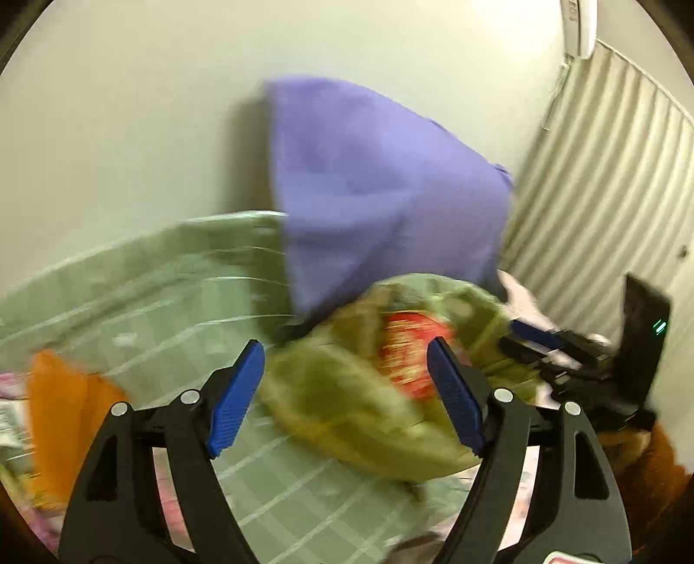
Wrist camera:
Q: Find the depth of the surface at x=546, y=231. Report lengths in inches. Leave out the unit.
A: 57.7
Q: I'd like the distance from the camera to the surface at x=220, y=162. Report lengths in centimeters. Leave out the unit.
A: 25.4
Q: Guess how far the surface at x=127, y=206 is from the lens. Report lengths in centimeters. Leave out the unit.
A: 20.0
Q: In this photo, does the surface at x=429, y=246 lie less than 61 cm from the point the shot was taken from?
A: yes
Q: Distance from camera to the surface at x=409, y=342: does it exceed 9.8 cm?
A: yes
